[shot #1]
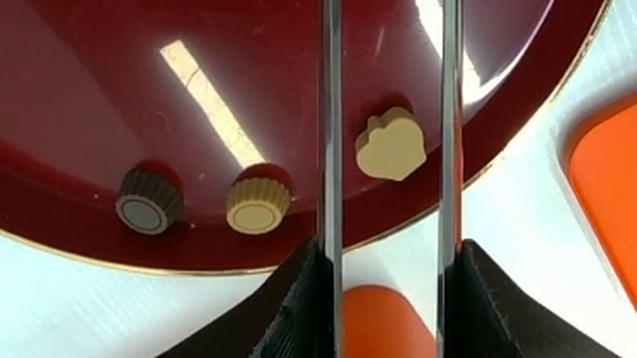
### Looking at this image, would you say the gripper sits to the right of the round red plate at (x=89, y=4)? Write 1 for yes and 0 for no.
1

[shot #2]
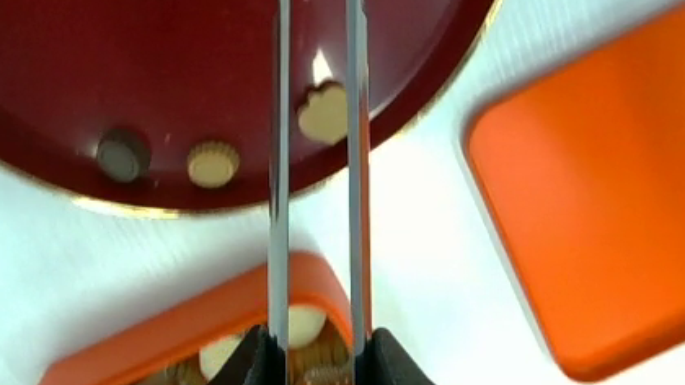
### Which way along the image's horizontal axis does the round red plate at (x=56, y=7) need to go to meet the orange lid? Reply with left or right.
Right

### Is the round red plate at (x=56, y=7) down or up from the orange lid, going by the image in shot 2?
Up

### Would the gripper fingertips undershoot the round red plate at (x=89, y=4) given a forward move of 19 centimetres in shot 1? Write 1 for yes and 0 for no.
0

